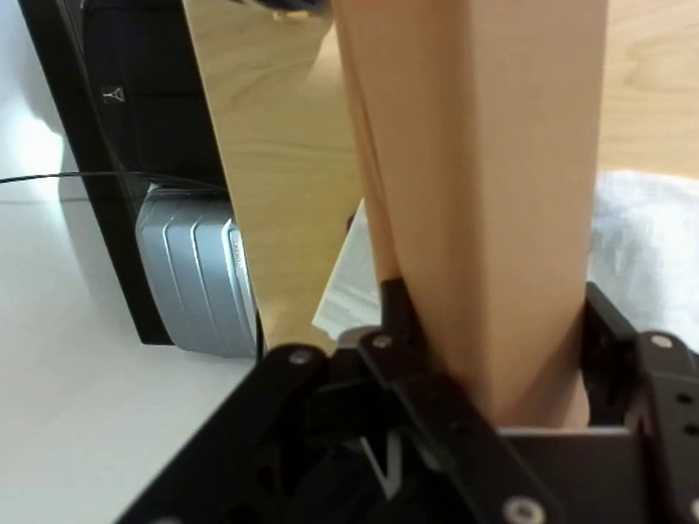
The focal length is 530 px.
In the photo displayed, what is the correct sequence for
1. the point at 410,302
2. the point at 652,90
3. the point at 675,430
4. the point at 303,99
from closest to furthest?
the point at 675,430, the point at 410,302, the point at 652,90, the point at 303,99

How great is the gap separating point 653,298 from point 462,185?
0.626 feet

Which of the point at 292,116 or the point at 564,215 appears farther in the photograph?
the point at 292,116

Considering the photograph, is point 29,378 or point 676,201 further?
point 29,378

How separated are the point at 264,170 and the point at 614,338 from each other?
21.1cm

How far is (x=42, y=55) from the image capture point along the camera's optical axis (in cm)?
113.6

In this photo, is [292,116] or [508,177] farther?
[292,116]

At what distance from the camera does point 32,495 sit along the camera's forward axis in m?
1.023

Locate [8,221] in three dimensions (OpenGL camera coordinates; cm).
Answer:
(-62.9, 7.5, -105.0)

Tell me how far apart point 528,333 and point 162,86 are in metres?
0.917

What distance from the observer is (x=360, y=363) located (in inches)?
4.83

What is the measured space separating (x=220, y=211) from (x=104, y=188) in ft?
1.168

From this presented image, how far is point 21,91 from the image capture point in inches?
42.81

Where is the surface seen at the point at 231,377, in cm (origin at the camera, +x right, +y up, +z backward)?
(-27.5, -27.1, -128.1)

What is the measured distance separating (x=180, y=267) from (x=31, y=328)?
31.2cm

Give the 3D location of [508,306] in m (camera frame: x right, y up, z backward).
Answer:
(0.040, -0.011, -0.131)

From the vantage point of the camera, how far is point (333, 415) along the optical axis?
0.382ft

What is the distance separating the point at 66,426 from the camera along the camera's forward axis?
3.637 ft

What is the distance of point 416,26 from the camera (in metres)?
0.110

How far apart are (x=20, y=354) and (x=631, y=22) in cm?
114.6

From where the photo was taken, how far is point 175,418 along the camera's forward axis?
127.1 centimetres

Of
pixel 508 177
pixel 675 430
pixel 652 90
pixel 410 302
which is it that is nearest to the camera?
pixel 675 430

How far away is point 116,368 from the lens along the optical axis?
1.276 metres
